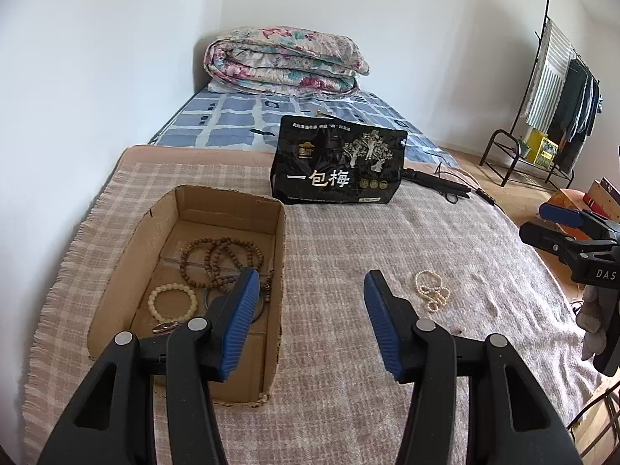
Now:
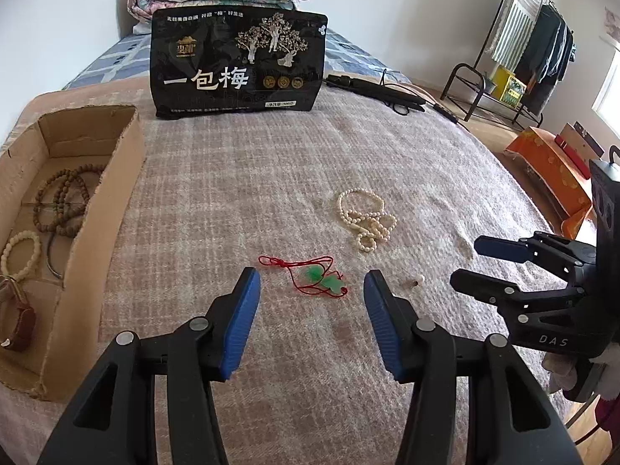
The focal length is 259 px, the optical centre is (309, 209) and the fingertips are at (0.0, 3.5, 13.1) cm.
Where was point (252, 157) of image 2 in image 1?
[357, 245]
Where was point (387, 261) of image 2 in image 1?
[444, 318]
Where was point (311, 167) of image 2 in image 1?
[396, 254]
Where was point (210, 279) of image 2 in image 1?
[345, 328]
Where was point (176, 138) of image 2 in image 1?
[298, 223]
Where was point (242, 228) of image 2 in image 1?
[360, 297]
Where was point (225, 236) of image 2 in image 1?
[350, 301]
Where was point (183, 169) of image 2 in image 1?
[311, 251]
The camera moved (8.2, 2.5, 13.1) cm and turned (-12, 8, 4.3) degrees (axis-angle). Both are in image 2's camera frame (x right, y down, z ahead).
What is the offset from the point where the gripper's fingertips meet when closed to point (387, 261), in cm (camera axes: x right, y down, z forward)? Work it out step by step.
Match in image 1: (444, 318)
Lens distortion: too large to triangulate
Depth ≈ 21.9 cm
Right of the camera ≈ 6.9 cm
Down from the camera ≈ 4.7 cm
Offset = (right, down, depth) - fingertips = (6.9, 4.7, 21.9) - (0.0, 3.5, 13.1) = (6.9, 1.2, 8.8) cm
If I closed now, would that point be between the fingertips? no
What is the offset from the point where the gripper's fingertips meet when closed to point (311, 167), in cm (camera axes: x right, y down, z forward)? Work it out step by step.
Match in image 1: (396, 254)
Lens distortion: too large to triangulate
Depth ≈ 28.3 cm
Right of the camera = (x - centre x) · depth / focal length = (311 - 309) · 28.3 / 259 = 0.2 cm
Down from the camera = (y - centre y) · depth / focal length = (167 - 209) · 28.3 / 259 = -4.6 cm
Offset = (right, down, depth) - fingertips = (0.2, -4.6, 28.3) - (0.0, 3.5, 13.1) = (0.2, -8.1, 15.2) cm
If I closed now, would that point be between the fingertips? no
